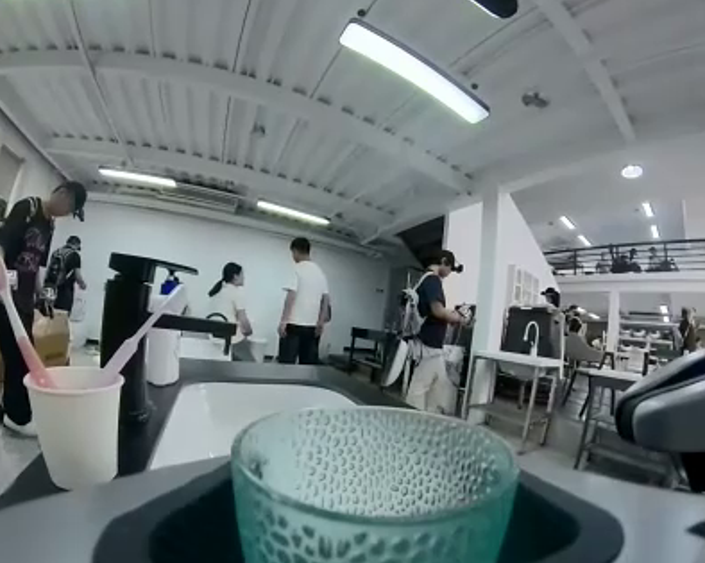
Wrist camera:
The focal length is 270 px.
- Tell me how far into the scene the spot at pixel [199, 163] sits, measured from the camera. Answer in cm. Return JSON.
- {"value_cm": 356.3}
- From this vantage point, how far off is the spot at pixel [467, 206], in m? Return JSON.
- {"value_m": 3.547}
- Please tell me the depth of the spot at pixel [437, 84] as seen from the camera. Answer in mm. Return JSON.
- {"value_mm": 1700}
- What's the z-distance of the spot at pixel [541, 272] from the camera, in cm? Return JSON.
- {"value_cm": 481.1}
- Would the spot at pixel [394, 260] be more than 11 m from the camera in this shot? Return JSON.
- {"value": false}
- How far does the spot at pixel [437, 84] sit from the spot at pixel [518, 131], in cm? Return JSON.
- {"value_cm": 121.5}
